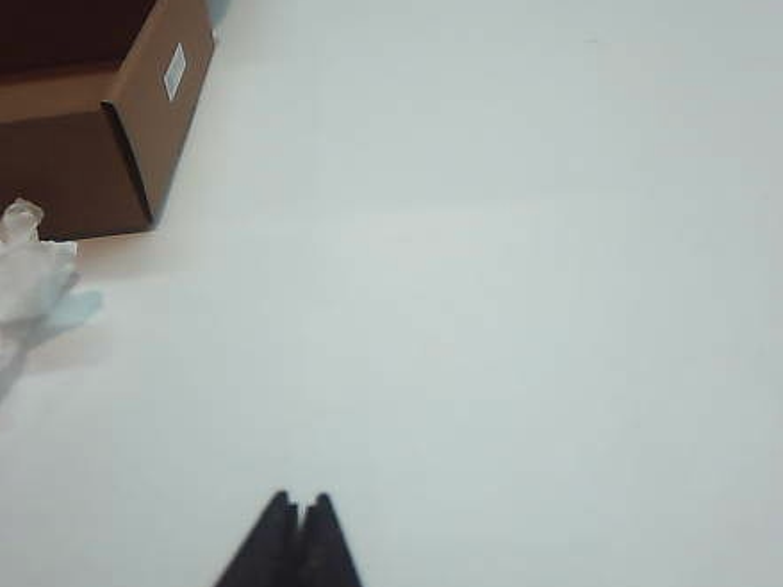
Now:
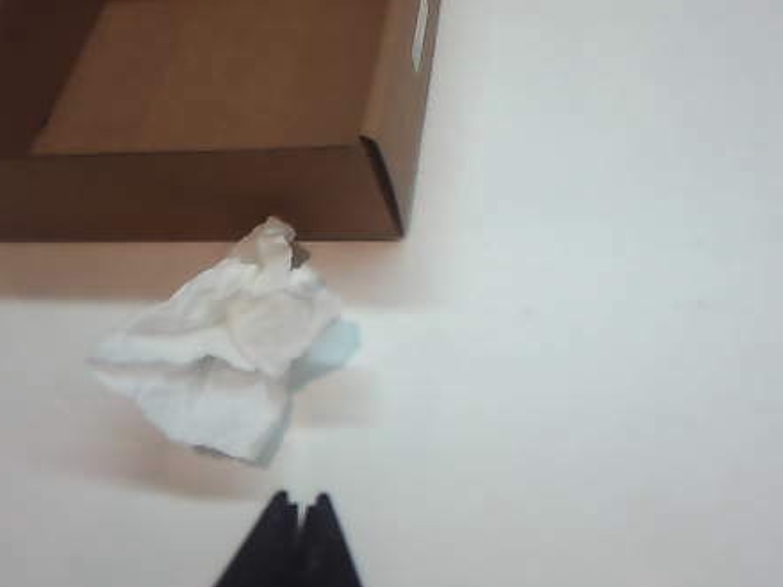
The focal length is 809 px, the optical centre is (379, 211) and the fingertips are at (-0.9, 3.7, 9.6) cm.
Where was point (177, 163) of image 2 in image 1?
out of view
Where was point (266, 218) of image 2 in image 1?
[15, 200]
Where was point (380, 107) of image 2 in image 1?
[123, 85]
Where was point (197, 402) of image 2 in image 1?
out of view
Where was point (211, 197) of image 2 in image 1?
out of view
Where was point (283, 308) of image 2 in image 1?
[20, 261]
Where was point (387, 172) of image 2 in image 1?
[130, 145]
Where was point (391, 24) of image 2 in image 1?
[140, 39]
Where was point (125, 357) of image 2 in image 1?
out of view
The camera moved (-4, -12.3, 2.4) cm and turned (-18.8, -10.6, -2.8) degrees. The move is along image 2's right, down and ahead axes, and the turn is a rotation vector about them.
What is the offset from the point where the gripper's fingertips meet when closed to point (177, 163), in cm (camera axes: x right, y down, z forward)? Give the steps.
In image 1: out of view, so can't triangulate
Depth ≈ 30.1 cm
Right of the camera = (x - centre x) × depth / focal length = (177 - 379) × 30.1 / 809 = -7.5 cm
Down from the camera = (y - centre y) × depth / focal length = (163 - 211) × 30.1 / 809 = -1.8 cm
Offset = (right, down, depth) - fingertips = (-7.5, -1.8, 30.1) - (-0.9, 3.7, 9.6) = (-6.6, -5.5, 20.5) cm
If I closed now, would that point be between the fingertips? no
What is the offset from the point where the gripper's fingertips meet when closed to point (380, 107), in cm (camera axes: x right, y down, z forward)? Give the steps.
In image 1: (123, 85)
Lens distortion: small
With the camera's turn undone = (123, 85) rotated by (18.8, 10.6, 2.8) degrees = (276, -211)
Shift in y = -211 - 107 = -318 px
Pixels from centre = -211 - 211 = -422 px
Depth = (focal length × move down - pixels from centre × move ahead) / shift = (809 × (-12.3) - (-422) × 2.4) / (-318) = (-9950.7 - (-1012.8)) / (-318) = -8937.9 / (-318) = 28.1 cm
Right of the camera = (x - centre x) × depth / focal length = (380 - 379) × 28.1 / 809 = 0.0 cm
Down from the camera = (y - centre y) × depth / focal length = (107 - 211) × 28.1 / 809 = -3.6 cm
Offset = (right, down, depth) - fingertips = (0.0, -3.6, 28.1) - (-0.9, 3.7, 9.6) = (0.9, -7.3, 18.5) cm
If I closed now, would that point be between the fingertips? no
